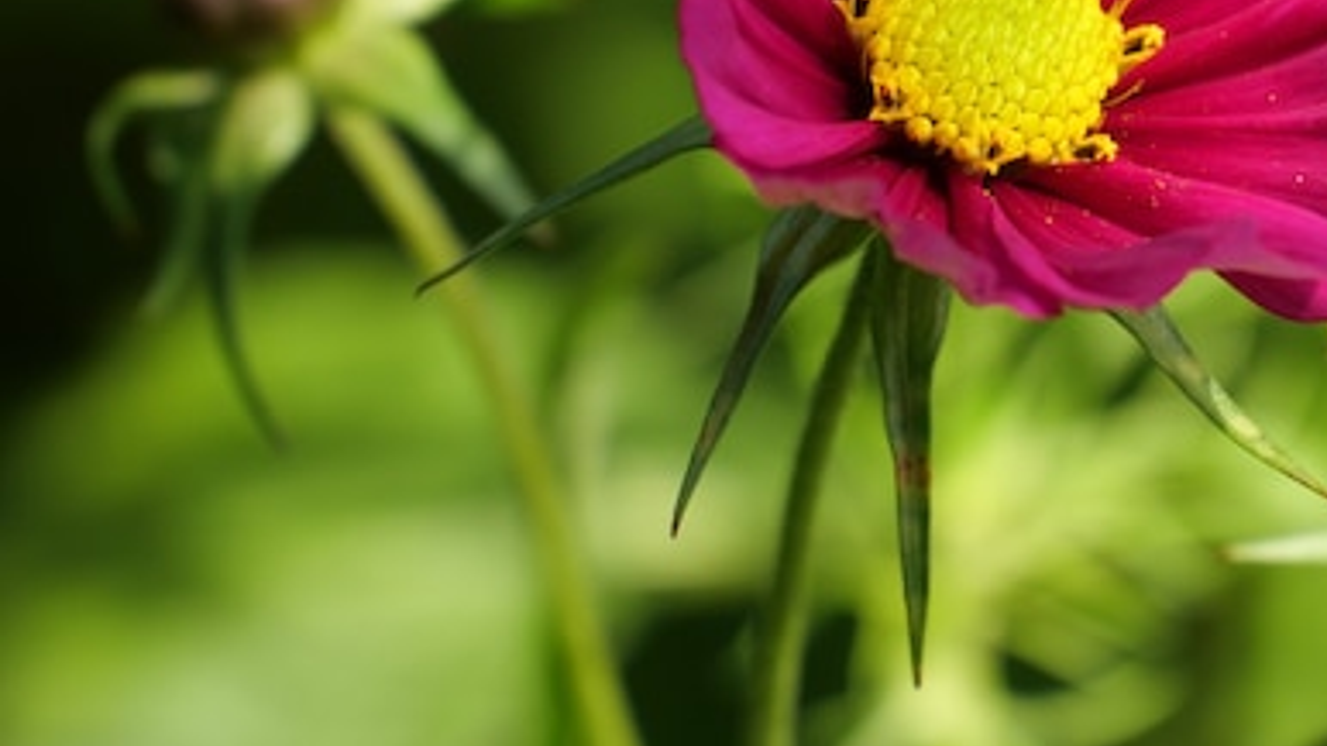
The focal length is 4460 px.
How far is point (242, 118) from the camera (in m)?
0.31
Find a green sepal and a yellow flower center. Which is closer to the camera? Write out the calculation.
Green sepal: pixel (909, 414), depth ≈ 25.3 cm
Yellow flower center: pixel (991, 36), depth ≈ 28.4 cm
Compare the depths: 25.3 < 28.4
Answer: green sepal
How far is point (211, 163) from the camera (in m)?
0.31
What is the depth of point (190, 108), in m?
0.32
